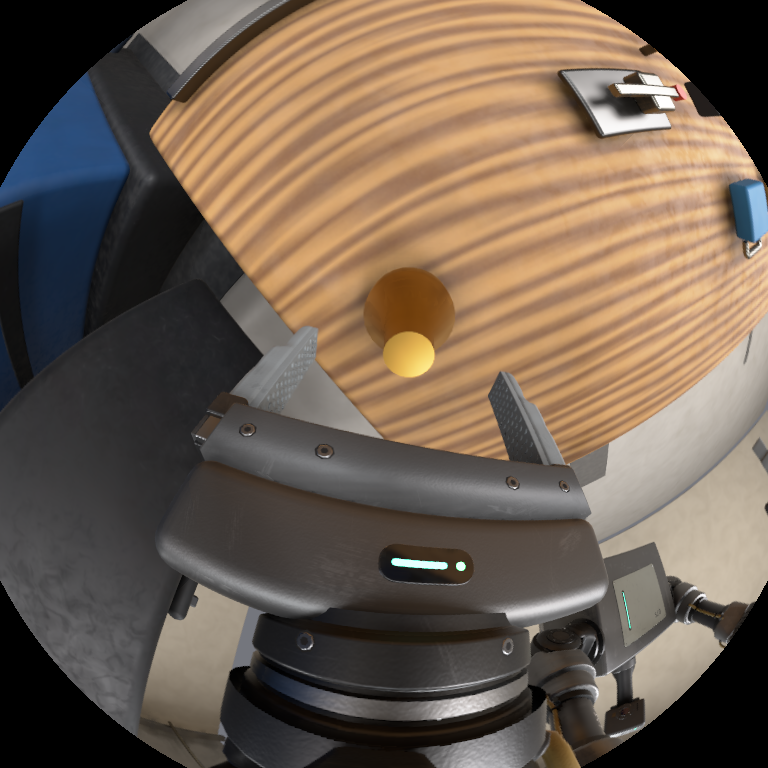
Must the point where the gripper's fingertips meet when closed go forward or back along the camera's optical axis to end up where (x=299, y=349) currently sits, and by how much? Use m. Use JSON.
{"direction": "back", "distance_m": 0.031}

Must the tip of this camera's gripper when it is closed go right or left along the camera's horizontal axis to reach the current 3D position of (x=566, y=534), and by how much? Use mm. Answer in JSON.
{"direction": "right", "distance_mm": 32}

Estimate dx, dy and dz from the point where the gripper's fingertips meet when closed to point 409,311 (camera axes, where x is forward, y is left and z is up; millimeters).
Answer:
(43, -5, 44)

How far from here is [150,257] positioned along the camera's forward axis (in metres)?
0.74

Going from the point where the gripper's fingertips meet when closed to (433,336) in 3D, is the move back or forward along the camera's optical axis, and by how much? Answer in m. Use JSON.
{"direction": "forward", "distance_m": 0.042}

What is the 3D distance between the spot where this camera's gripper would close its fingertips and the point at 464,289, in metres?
0.15

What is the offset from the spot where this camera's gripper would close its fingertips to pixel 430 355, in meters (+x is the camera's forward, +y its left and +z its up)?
(0.027, -0.018, 0.007)

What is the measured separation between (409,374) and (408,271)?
10.3cm

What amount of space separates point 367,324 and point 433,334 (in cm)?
7.4

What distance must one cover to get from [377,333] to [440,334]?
0.05m

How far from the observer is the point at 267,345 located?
1290 mm

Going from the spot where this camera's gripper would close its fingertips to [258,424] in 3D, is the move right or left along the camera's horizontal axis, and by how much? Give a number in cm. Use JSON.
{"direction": "left", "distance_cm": 4.7}

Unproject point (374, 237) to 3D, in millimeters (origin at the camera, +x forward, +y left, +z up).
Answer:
(231, 9, 146)

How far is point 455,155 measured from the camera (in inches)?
6.82

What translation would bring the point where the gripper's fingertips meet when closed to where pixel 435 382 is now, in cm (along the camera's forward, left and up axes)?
(16.9, -5.0, -1.1)

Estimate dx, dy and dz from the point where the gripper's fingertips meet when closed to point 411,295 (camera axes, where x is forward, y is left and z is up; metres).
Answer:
(0.053, -0.008, 0.060)

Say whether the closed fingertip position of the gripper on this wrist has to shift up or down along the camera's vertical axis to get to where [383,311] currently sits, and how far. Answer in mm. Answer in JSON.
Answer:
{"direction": "up", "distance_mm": 48}

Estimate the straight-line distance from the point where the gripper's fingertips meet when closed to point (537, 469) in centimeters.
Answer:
9.8

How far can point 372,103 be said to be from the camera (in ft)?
0.48

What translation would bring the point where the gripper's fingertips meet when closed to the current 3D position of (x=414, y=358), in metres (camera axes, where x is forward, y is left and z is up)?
(0.029, -0.007, 0.005)
